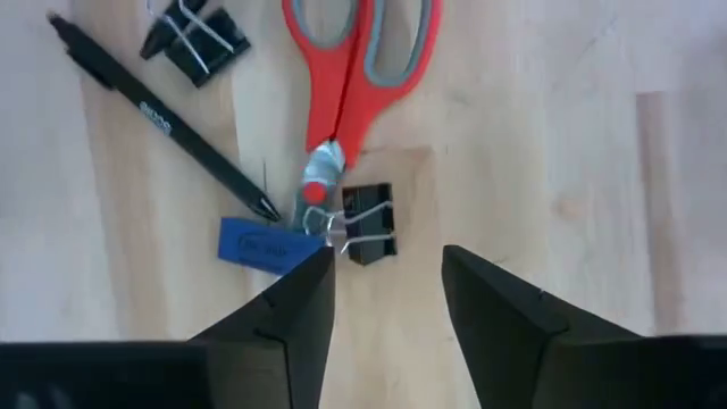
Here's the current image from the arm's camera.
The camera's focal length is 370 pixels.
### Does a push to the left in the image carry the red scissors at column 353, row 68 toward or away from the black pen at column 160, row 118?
toward

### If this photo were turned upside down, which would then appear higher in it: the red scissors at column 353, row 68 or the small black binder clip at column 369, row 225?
the small black binder clip

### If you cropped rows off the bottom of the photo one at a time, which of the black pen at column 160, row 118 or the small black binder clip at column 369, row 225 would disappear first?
the small black binder clip

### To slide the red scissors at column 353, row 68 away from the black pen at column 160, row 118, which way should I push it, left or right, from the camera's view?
right

